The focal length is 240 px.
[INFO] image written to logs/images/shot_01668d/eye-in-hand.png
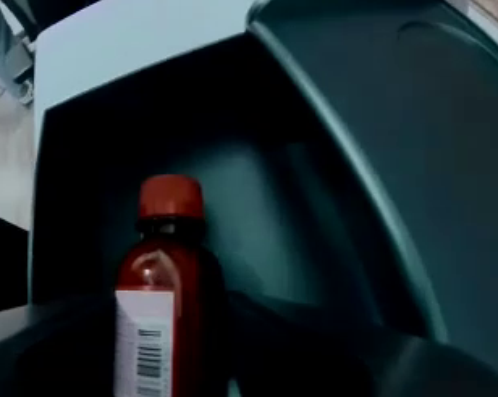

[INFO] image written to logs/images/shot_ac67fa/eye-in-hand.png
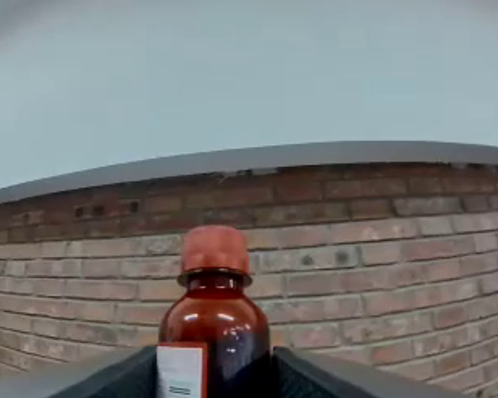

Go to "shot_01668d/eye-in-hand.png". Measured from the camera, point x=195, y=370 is 3.3 inches away.
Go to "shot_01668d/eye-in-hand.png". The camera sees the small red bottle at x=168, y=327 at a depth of 3.2 inches.
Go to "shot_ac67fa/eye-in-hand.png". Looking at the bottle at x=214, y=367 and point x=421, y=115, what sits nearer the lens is the bottle at x=214, y=367.
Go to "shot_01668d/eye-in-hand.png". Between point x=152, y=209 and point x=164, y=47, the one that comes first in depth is point x=152, y=209.
